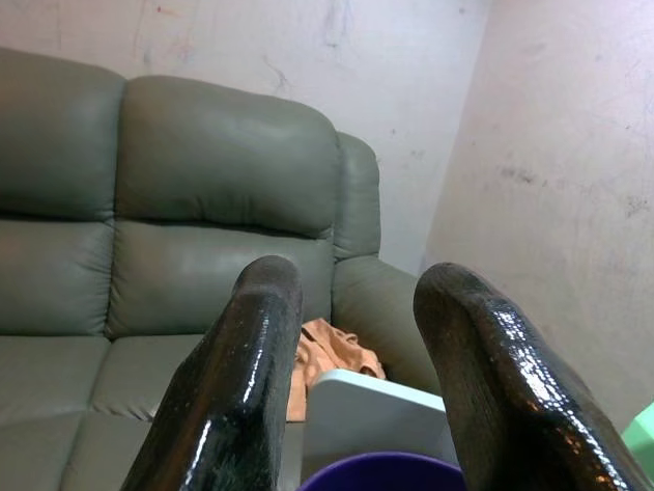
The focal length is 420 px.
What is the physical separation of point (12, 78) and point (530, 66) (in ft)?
4.188

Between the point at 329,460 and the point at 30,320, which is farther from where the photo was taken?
the point at 30,320

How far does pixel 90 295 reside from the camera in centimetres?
86.5

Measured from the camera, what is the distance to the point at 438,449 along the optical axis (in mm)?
469

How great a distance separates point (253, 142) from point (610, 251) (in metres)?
0.857

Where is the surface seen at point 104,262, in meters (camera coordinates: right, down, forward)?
(-0.471, 0.035, 0.887)

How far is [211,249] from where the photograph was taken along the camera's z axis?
0.941 metres

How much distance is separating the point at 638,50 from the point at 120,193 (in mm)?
1194

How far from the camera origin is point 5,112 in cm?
81.3

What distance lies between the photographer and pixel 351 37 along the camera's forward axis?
124.0 centimetres

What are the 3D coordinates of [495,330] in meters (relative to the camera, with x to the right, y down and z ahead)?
(0.027, 0.014, 0.067)

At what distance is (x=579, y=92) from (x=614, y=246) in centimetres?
40.4

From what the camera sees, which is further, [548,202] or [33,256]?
[548,202]

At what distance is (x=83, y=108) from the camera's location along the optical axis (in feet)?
2.835

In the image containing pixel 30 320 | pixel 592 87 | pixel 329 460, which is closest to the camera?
pixel 329 460

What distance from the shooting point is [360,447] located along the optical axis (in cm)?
49.4

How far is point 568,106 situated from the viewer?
3.533ft

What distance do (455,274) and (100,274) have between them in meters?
0.938

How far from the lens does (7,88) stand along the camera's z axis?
0.822m

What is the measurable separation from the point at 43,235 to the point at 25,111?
0.245 meters

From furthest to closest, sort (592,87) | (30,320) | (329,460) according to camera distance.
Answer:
1. (592,87)
2. (30,320)
3. (329,460)

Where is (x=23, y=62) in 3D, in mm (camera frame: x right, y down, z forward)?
(-622, -374, 857)

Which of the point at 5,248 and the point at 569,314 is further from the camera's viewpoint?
the point at 569,314
